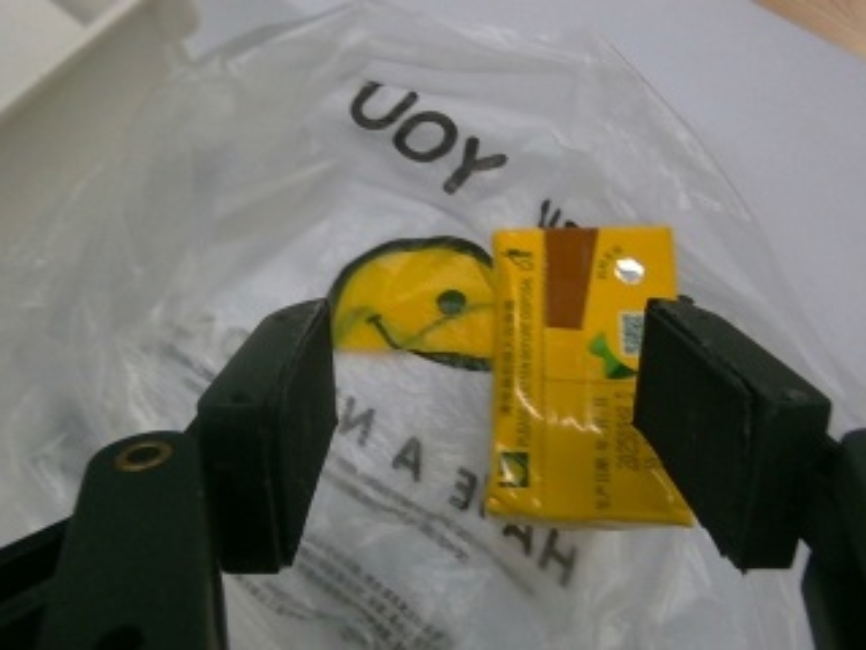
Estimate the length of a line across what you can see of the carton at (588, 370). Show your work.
Real size: about 6.6 cm
Opposite edges: (588, 228), (588, 524)
Size in the image = 524 - 228 = 296 px
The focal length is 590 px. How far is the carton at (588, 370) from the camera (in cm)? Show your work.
Distance = focal length * real size / size in the image = 590 * 6.6 / 296 = 13.2 cm
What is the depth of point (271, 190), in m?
0.249
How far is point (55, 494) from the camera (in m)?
0.225
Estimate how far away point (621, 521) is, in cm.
12.5
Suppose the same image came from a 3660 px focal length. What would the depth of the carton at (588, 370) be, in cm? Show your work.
Distance = focal length * real size / size in the image = 3660 * 6.6 / 296 = 81.6 cm
